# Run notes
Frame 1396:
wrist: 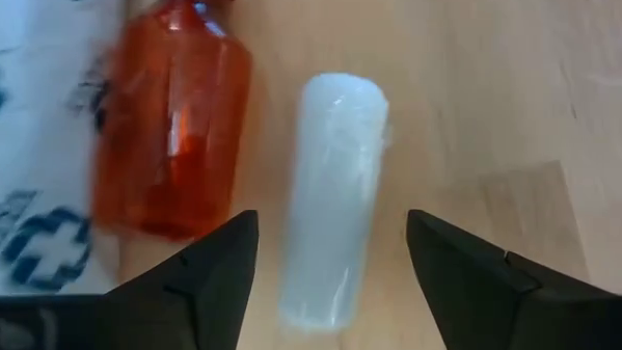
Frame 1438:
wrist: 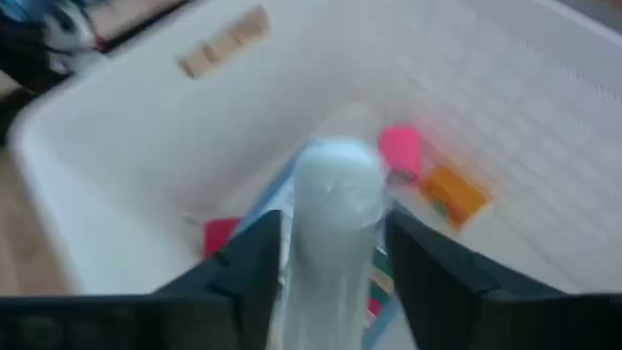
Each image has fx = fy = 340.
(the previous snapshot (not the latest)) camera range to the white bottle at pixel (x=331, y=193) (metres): 0.107
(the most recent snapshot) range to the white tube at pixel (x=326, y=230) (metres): 0.105
